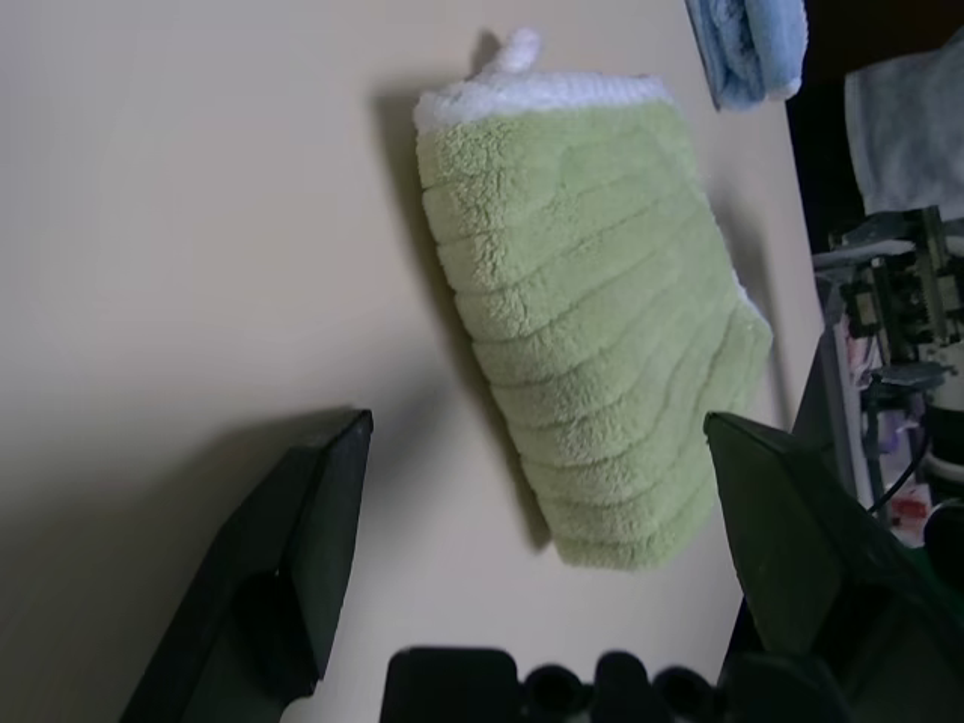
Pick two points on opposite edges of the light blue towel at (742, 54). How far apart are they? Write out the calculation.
True size ≈ 6.5 cm
Opposite edges: (702, 54), (803, 54)
Size in pixels = 803 - 702 = 101 px
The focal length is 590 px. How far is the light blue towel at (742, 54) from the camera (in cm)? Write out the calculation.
Distance from the camera = focal length · true size / size in pixels = 590 · 6.5 / 101 = 38.0 cm
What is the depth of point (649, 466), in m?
0.166
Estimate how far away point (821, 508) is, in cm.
8.3
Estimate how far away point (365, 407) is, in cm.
13.7
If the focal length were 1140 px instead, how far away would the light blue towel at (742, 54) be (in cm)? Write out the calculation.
Distance from the camera = focal length · true size / size in pixels = 1140 · 6.5 / 101 = 73.4 cm
